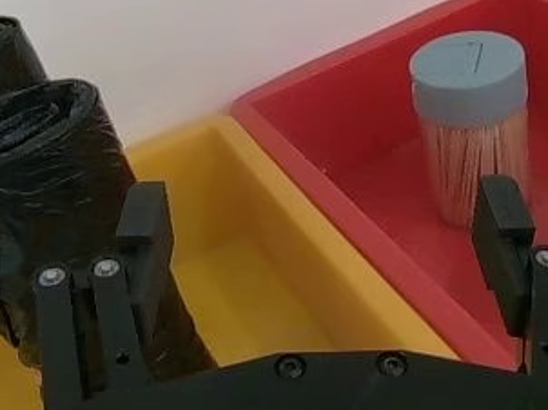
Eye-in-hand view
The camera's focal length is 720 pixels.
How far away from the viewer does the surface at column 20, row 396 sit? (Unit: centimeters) It's about 33.8 centimeters away.
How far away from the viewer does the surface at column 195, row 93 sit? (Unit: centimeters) It's about 34.7 centimeters away.
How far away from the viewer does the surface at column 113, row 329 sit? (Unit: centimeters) It's about 13.8 centimeters away.
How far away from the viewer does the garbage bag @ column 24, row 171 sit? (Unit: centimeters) It's about 16.8 centimeters away.
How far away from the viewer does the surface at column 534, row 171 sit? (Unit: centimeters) It's about 36.3 centimeters away.
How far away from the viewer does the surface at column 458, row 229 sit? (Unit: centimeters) It's about 34.6 centimeters away.
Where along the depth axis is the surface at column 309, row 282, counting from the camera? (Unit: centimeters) Roughly 30.3 centimeters.
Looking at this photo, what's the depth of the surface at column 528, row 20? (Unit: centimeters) Looks like 38.0 centimeters.
